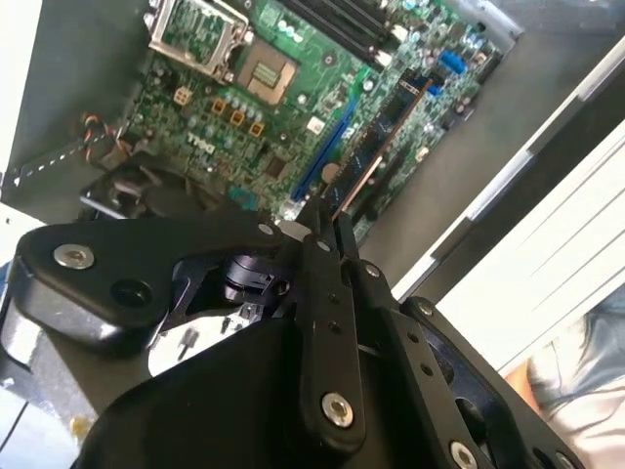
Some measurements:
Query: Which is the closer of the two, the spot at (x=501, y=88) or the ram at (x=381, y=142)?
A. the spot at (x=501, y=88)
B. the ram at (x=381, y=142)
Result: B.
